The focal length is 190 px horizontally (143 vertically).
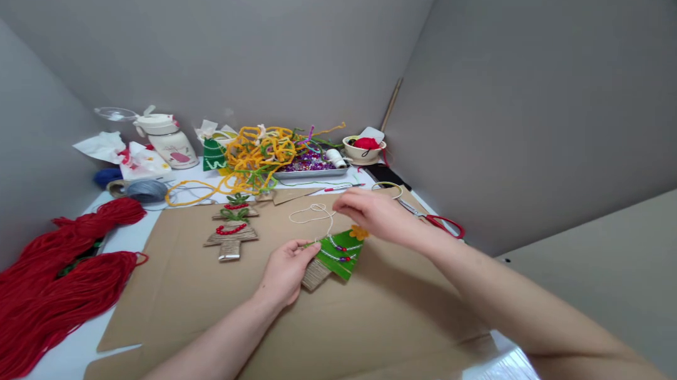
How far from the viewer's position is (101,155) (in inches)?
15.32

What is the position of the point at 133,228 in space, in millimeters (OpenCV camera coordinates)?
(-407, 103, 345)

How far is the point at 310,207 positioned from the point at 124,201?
15.50 inches

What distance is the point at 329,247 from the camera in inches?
12.49

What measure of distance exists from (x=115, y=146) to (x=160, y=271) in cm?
43.0

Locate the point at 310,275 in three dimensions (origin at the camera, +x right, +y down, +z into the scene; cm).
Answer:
(-4.5, 17.7, 29.7)

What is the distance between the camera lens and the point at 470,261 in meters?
0.24

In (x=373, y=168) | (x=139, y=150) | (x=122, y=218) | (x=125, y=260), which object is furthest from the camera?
(x=373, y=168)

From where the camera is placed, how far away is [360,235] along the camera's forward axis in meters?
0.33

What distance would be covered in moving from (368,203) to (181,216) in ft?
1.31

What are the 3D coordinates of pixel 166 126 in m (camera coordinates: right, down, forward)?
(-0.413, -0.204, 0.428)

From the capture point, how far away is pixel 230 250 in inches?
12.72

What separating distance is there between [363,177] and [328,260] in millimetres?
360

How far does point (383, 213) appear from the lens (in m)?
0.25

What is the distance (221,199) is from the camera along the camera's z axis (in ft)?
1.45

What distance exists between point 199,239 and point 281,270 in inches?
7.96

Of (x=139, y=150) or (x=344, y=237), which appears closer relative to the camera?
(x=344, y=237)

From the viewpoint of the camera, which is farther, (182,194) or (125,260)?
(182,194)

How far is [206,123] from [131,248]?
41.1cm

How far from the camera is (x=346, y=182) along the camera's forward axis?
0.56 m

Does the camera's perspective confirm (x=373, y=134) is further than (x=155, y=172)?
Yes

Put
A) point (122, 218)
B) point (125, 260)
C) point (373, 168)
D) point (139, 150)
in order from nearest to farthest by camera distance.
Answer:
point (125, 260) → point (122, 218) → point (139, 150) → point (373, 168)

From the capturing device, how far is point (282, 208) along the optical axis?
43.5 centimetres
